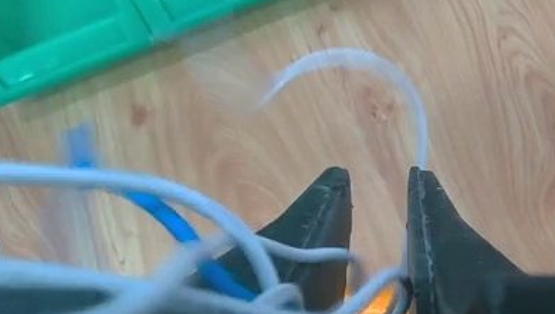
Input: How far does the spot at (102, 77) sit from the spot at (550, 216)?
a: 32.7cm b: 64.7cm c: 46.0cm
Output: a: 32.7cm
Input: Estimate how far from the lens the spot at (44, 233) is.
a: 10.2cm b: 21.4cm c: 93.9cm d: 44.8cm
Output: d: 44.8cm
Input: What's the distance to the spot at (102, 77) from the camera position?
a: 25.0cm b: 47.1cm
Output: b: 47.1cm
